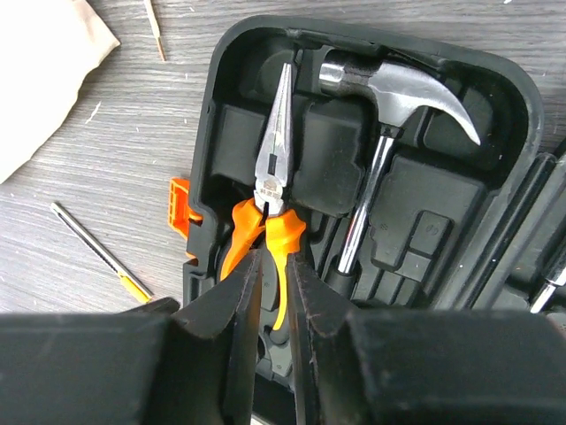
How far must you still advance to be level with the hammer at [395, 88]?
0.051 m
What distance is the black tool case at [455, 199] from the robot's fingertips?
0.082 m
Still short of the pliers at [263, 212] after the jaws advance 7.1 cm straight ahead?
no
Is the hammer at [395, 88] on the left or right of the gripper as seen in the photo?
right
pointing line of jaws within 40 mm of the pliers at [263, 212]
yes
